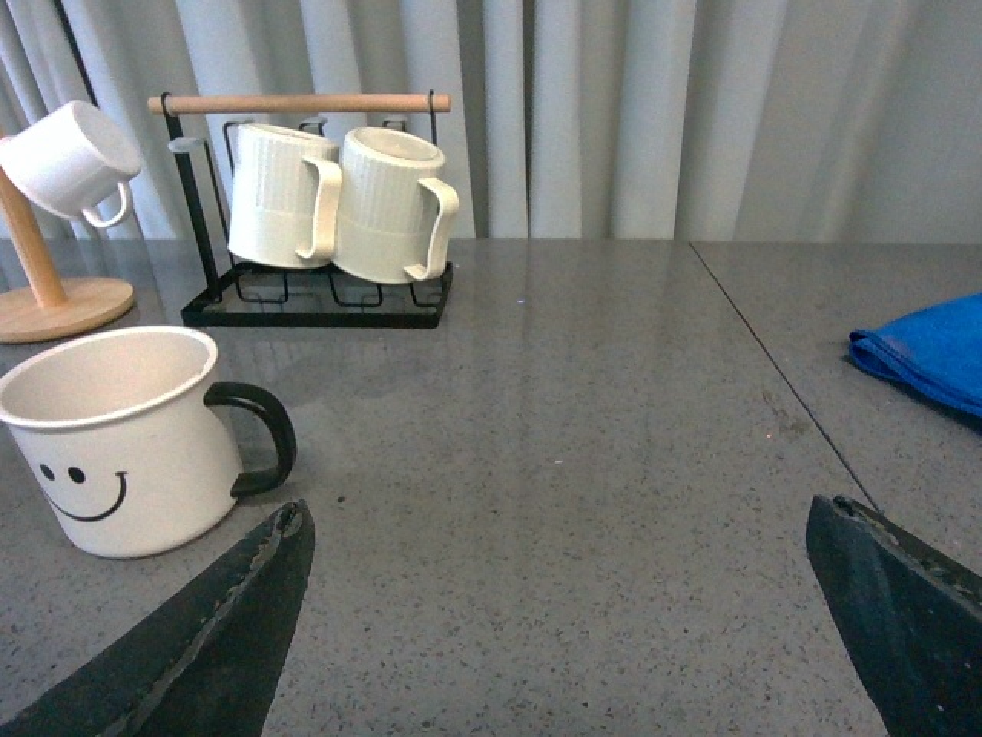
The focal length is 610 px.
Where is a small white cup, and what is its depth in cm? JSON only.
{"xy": [287, 175], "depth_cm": 42.0}
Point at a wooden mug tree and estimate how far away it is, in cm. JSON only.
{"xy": [52, 307], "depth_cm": 50.6}
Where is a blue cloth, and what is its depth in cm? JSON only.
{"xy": [929, 352], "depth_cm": 41.1}
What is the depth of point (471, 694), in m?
0.230
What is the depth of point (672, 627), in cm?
25.5
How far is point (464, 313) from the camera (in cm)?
52.1
